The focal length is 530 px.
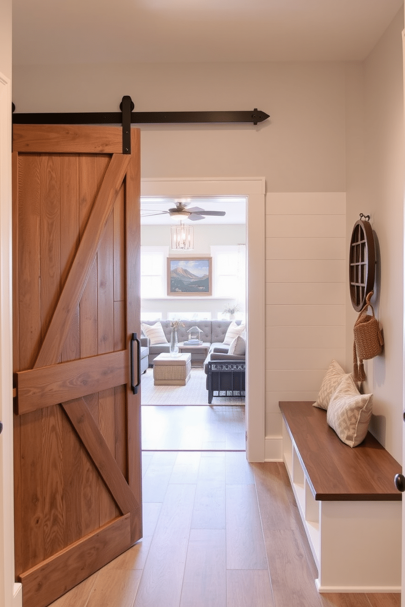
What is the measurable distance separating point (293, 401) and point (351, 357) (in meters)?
0.54

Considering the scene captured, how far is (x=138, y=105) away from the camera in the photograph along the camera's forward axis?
3.80m

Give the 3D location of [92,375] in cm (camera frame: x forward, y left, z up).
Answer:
(245, 51, -34)

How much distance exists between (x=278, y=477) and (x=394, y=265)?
169 cm

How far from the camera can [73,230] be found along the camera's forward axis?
243 centimetres

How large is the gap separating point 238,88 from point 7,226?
249 cm

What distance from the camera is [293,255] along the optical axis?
153 inches

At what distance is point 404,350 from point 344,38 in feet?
8.50

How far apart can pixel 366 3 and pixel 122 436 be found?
270 centimetres

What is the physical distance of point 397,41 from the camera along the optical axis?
9.71ft

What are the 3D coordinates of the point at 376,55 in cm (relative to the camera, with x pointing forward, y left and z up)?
(341, -112, 160)

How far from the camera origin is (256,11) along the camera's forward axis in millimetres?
3049

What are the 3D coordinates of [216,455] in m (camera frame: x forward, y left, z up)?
(4.19, -0.11, -1.22)

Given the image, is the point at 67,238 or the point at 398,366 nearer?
the point at 67,238

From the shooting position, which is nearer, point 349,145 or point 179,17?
point 179,17

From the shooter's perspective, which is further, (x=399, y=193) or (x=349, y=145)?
(x=349, y=145)

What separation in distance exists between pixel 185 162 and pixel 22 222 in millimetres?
1835

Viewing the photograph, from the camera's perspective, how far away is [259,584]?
2.35m

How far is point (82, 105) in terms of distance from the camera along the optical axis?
3789mm

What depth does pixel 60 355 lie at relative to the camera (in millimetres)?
2333

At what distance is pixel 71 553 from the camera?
2.34m

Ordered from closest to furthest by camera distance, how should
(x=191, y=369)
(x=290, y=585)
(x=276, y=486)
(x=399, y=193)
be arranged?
(x=290, y=585), (x=399, y=193), (x=276, y=486), (x=191, y=369)

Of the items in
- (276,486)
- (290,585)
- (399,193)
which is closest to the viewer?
(290,585)
